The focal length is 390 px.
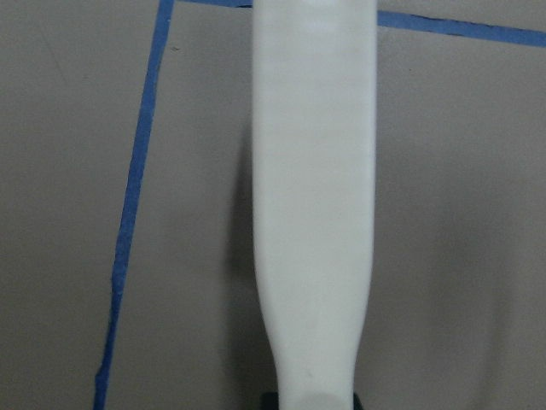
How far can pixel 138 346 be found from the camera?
261 mm

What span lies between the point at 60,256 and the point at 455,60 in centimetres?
29.3

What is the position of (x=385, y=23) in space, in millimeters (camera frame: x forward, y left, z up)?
(260, -73, 119)

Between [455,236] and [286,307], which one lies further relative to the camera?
[455,236]

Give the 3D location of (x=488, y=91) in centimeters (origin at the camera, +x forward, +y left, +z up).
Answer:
(25.5, -13.9, 7.2)

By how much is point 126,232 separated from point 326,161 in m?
0.189

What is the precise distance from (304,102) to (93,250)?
0.679ft

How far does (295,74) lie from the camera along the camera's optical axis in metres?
0.117

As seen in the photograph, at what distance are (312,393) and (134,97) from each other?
0.223 meters

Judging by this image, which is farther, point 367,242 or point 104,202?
point 104,202

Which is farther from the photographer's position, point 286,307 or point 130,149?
point 130,149

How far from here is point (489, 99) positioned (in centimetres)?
25.4

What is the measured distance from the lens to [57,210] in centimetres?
26.8

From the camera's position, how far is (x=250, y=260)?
0.847 ft

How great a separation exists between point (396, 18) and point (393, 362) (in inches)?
8.81

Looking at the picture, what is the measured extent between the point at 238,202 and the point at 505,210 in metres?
0.172

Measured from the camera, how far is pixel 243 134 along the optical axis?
262 mm

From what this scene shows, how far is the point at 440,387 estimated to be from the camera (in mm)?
250

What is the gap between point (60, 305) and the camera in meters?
0.265

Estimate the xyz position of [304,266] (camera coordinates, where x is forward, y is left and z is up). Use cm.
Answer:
(11.9, -0.9, -1.9)

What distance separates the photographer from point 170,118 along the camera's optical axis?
26.5cm
